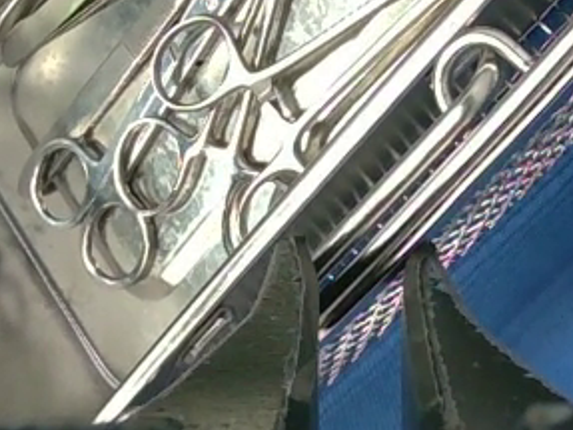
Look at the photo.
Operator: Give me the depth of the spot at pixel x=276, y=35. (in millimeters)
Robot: 222 mm.
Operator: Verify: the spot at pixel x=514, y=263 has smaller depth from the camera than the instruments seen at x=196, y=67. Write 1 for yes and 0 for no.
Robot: 1
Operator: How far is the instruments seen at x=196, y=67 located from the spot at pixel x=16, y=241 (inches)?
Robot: 3.4 in.
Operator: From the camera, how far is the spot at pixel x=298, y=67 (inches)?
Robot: 8.6 in.
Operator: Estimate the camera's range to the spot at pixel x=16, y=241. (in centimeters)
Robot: 27.9 cm.
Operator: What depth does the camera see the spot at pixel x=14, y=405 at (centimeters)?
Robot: 25.4 cm.
